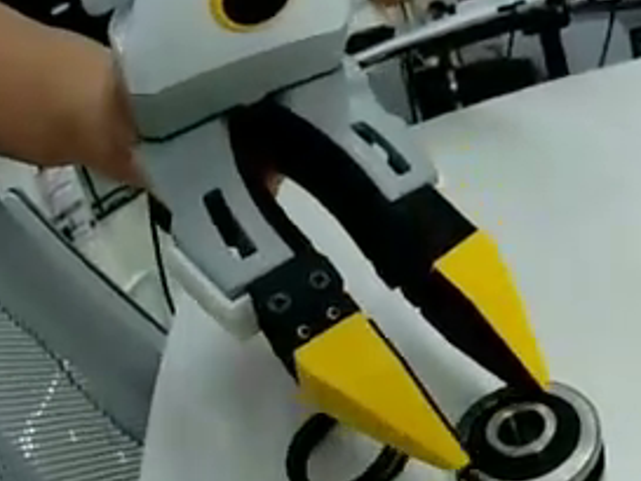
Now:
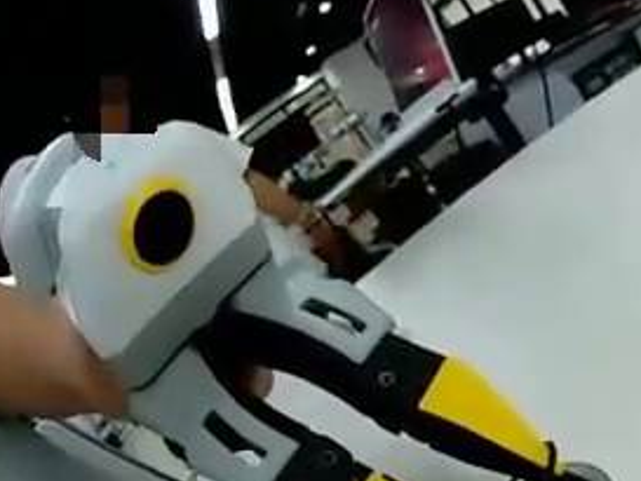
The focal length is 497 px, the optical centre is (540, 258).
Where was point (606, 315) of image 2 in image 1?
[620, 259]
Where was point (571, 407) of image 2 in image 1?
[562, 336]
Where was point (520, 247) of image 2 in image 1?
[544, 165]
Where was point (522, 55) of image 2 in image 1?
out of view
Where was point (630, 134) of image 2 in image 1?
out of view
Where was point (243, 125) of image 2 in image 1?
out of view
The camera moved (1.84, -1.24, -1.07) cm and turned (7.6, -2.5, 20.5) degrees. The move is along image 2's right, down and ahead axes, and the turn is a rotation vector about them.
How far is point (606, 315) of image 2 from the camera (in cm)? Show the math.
In image 1: (620, 259)
Lens distortion: small
With the camera's turn undone = (620, 259) rotated by (-7.6, 2.5, -20.5) degrees = (649, 292)
Shift in x = 649 - 606 = 43 px
Pixels from centre = 649 - 540 = 109 px
Depth = (focal length * move right - pixels from centre * move ahead) / shift = (497 * 1.84 - 109 * (-1.07)) / 43 = (914.48 - (-116.63)) / 43 = 1031.11 / 43 = 24.0 cm
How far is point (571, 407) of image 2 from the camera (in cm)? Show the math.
In image 1: (562, 336)
Lens distortion: small
With the camera's turn undone = (562, 336) rotated by (-7.6, 2.5, -20.5) degrees = (623, 387)
Shift in x = 623 - 571 = 52 px
Pixels from centre = 623 - 540 = 83 px
Depth = (focal length * move right - pixels from centre * move ahead) / shift = (497 * 1.84 - 83 * (-1.07)) / 52 = (914.48 - (-88.81)) / 52 = 1003.29 / 52 = 19.3 cm
